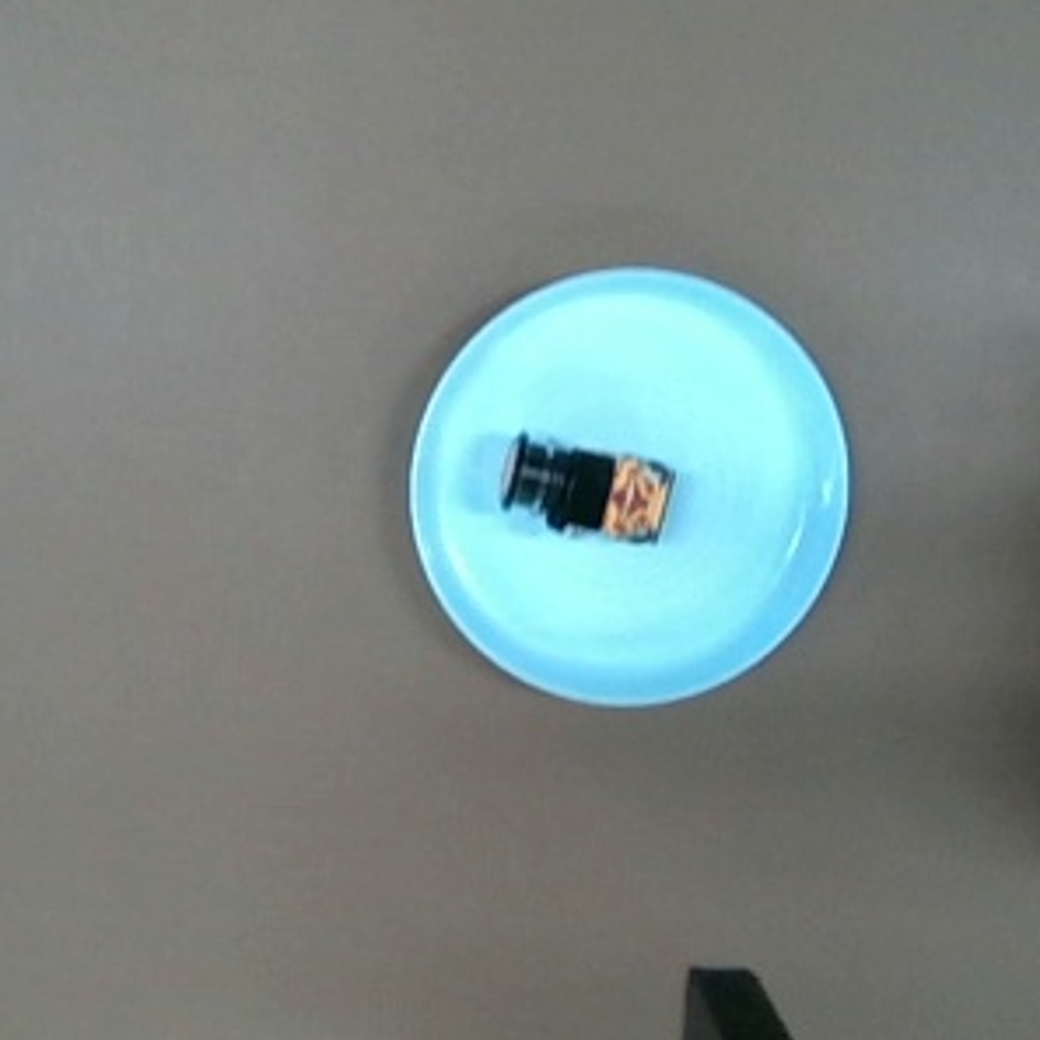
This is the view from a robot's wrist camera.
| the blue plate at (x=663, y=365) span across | 18.6 centimeters |
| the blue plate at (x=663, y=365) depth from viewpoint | 57.9 centimeters |
